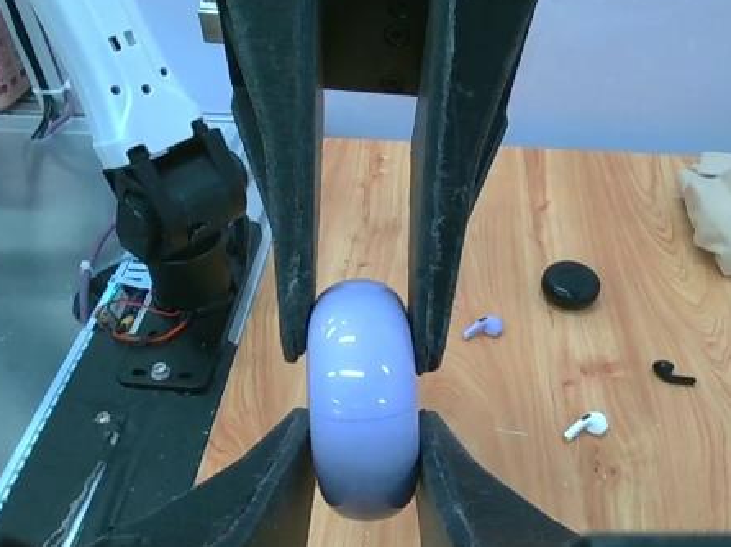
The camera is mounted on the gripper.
(1) will need to grip the pale purple charging case at (x=358, y=352), how wide is it
[a] 58 mm
[b] 34 mm
[c] 19 mm
Solution: [c] 19 mm
(2) Could you work out the distance between the white earbud at (x=595, y=423) and the pale purple charging case at (x=358, y=352)?
[a] 1670 mm
[b] 1010 mm
[c] 611 mm
[d] 369 mm
Solution: [d] 369 mm
(3) What's the camera's distance to the white earbud at (x=595, y=423)?
[a] 226 mm
[b] 447 mm
[c] 886 mm
Solution: [b] 447 mm
